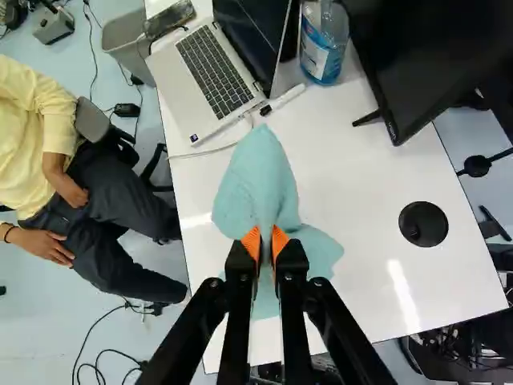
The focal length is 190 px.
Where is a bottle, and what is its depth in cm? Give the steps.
Pixel: (323, 48)
Edges: (300, 42), (347, 43)
Size in pixels = √((347 - 300)² + (43 - 42)²) = 47 px
Real size ≈ 9.5 cm
Distance from the camera = focal length · real size / size in pixels = 190 · 9.5 / 47 = 38.4 cm
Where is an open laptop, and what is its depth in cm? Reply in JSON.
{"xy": [205, 81], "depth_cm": 47.8}
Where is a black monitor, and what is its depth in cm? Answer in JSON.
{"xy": [424, 56], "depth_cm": 24.5}
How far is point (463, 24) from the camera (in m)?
0.184
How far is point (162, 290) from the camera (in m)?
0.942
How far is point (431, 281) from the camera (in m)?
0.350
